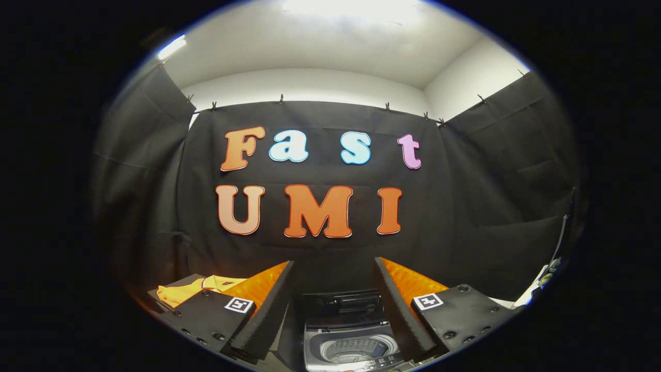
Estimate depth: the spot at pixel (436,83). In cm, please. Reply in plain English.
In this image, the depth of the spot at pixel (436,83) is roughly 162.8 cm.
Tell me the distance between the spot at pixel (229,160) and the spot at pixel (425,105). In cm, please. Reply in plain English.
A string stretched from the spot at pixel (229,160) to the spot at pixel (425,105) would measure 261.7 cm.
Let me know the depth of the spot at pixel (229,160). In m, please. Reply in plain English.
Relative to the camera, the spot at pixel (229,160) sits at a depth of 0.869 m.
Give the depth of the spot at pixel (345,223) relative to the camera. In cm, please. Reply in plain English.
The spot at pixel (345,223) has a depth from the camera of 92.5 cm.
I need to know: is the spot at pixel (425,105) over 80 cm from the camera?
yes
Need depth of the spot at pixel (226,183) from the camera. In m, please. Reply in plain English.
Along the camera's viewing axis, the spot at pixel (226,183) is 0.845 m out.
